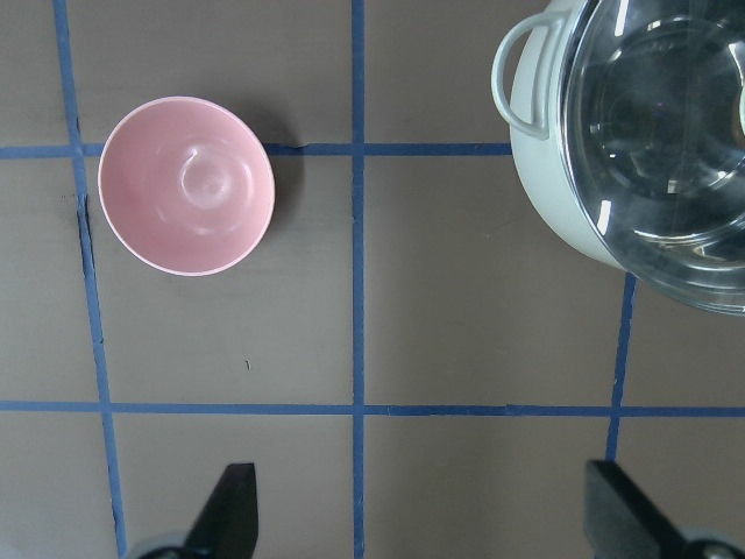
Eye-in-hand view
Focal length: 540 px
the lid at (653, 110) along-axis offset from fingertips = 10.2 in
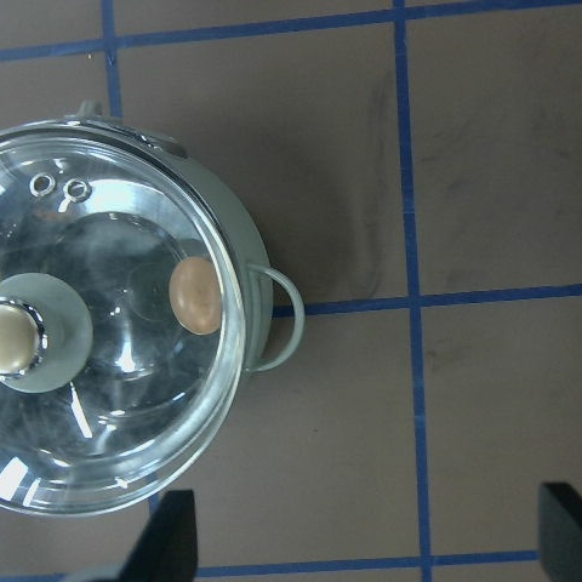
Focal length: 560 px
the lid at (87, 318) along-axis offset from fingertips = 6.7 in
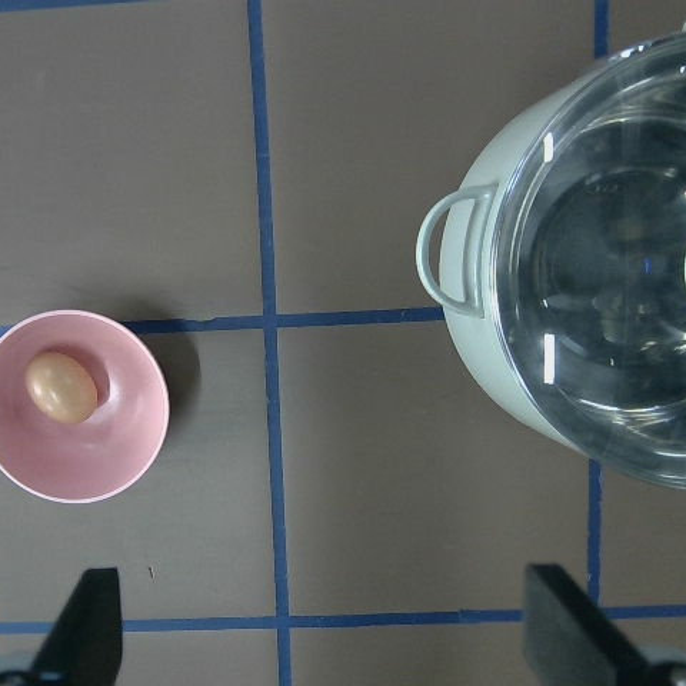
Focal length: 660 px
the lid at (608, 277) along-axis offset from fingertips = 11.3 in
